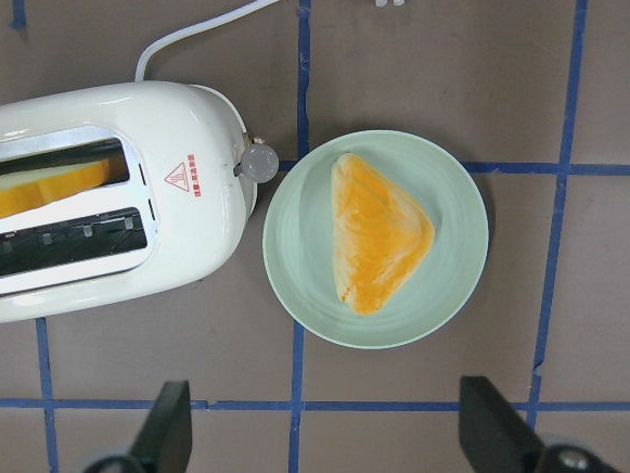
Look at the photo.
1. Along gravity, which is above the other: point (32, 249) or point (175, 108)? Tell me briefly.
The one that's higher is point (175, 108).
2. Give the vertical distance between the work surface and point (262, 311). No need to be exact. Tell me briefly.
Relative to the work surface, the height of point (262, 311) is 0 inches.
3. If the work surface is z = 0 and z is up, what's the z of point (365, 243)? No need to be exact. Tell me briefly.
Measured up from the work surface, point (365, 243) is at 2 inches.
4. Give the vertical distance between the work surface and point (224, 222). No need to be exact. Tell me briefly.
Point (224, 222) is 6 inches above the work surface.
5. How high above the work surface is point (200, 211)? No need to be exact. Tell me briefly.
Relative to the work surface, the height of point (200, 211) is 6 inches.
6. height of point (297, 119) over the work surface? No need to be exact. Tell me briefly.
Relative to the work surface, the height of point (297, 119) is 0 inches.
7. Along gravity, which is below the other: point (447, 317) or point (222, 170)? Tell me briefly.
The one that's lower is point (447, 317).
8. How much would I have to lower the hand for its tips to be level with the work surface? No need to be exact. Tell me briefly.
The tool tip's height over the work surface is 12 inches.
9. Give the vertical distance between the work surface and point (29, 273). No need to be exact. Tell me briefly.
Point (29, 273) is 6 inches above the work surface.
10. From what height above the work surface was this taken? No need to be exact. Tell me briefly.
The camera is 18 inches above the work surface.
